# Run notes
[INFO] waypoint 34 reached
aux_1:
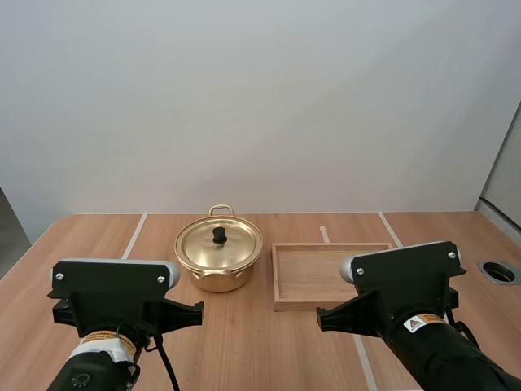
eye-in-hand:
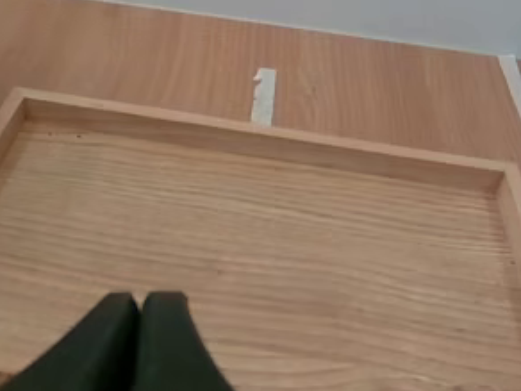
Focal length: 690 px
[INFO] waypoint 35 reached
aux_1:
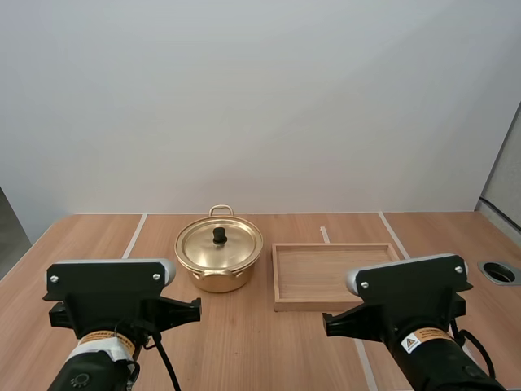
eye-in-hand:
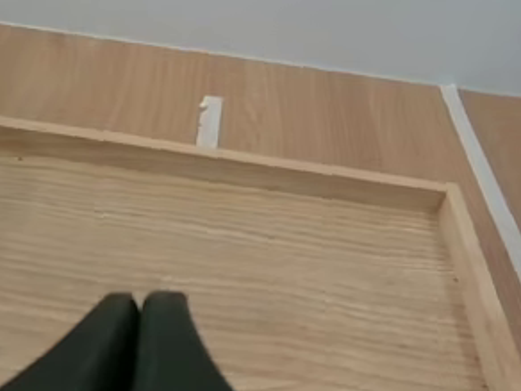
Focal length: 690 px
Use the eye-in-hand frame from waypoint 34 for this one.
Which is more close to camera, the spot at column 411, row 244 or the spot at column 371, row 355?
The spot at column 371, row 355
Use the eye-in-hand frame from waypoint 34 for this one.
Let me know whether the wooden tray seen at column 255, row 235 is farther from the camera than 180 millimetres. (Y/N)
Y
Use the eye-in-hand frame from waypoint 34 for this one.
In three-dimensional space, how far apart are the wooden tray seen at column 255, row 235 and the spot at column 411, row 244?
About 72 millimetres
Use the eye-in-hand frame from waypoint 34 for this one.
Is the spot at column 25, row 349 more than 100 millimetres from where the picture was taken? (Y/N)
Y
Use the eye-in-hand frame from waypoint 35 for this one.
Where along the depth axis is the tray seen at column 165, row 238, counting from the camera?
About 315 millimetres
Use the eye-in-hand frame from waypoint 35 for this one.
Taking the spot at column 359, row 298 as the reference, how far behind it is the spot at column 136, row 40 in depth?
About 171 millimetres
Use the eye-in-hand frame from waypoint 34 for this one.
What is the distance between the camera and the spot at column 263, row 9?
About 473 millimetres
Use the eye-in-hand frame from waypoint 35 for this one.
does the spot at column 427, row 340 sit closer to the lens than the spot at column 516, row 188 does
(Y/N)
Y
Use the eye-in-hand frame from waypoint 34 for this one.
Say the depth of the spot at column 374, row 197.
About 345 millimetres
